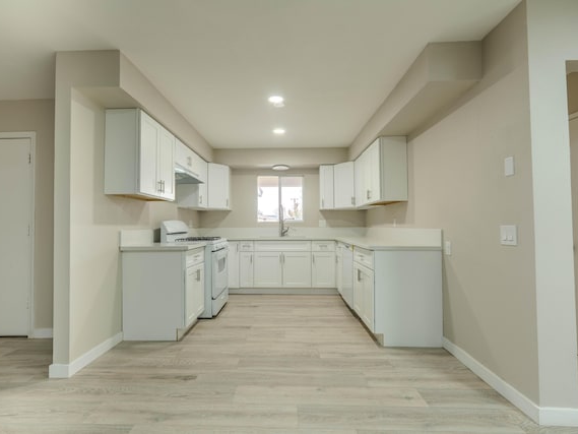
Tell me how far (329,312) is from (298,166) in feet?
8.57

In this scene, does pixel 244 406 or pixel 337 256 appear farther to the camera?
pixel 337 256

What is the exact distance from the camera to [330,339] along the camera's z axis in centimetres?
310

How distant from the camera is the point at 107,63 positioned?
2361 millimetres

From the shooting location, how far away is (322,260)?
5151 mm

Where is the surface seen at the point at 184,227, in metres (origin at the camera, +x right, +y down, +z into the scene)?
(-1.46, 0.14, 4.33)

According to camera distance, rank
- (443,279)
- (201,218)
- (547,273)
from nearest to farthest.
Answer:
1. (547,273)
2. (443,279)
3. (201,218)

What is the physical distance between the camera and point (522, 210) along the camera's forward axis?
1.92m

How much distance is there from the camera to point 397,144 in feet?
12.1

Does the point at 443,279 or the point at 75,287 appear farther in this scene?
the point at 443,279

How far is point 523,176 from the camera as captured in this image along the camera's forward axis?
1.91 m

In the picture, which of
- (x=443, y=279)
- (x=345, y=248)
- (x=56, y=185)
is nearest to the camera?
(x=56, y=185)

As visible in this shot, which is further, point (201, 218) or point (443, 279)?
point (201, 218)

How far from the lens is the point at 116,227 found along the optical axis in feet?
9.66

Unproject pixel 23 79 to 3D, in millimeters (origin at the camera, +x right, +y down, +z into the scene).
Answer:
(-2396, -1239, 2760)

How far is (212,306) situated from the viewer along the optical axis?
3.80m

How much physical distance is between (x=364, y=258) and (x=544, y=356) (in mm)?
1704

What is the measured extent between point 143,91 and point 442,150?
8.92 feet

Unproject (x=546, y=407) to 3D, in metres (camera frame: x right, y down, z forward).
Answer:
(1.43, 1.06, 1.81)

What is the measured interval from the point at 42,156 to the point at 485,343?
14.2 feet

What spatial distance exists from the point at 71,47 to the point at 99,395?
250 centimetres

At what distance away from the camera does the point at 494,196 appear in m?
2.18

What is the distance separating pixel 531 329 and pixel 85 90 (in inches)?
136
